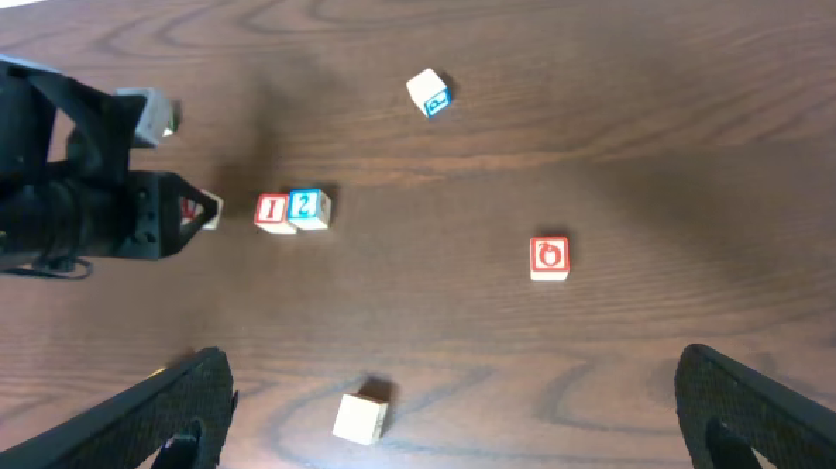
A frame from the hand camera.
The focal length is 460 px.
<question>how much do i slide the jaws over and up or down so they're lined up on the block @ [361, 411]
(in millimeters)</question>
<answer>Left by 68 mm / down by 217 mm</answer>
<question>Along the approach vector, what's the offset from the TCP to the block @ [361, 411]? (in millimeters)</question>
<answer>Approximately 188 mm</answer>
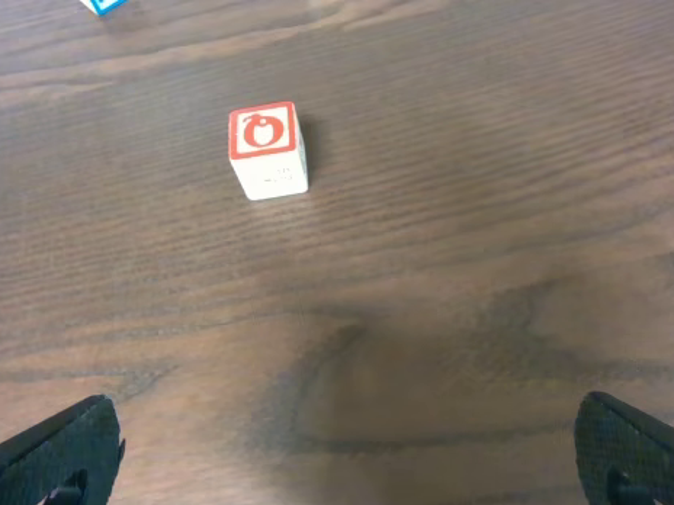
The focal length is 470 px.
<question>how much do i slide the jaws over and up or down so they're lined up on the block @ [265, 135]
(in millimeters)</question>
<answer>Left by 34 mm / up by 35 mm</answer>
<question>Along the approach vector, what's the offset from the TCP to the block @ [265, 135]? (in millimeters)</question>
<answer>Approximately 138 mm</answer>
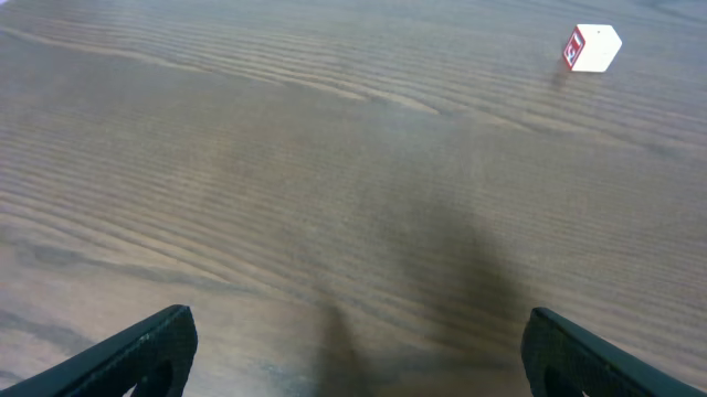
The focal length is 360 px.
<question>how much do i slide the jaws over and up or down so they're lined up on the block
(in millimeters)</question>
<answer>Right by 203 mm / up by 56 mm</answer>
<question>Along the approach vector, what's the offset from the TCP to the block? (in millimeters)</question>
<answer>Approximately 262 mm</answer>
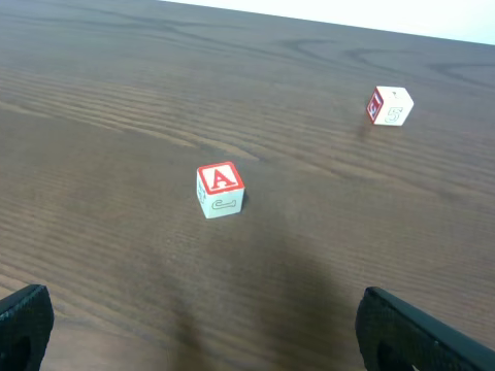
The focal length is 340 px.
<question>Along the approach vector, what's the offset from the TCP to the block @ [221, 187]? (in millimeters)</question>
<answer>Approximately 155 mm</answer>
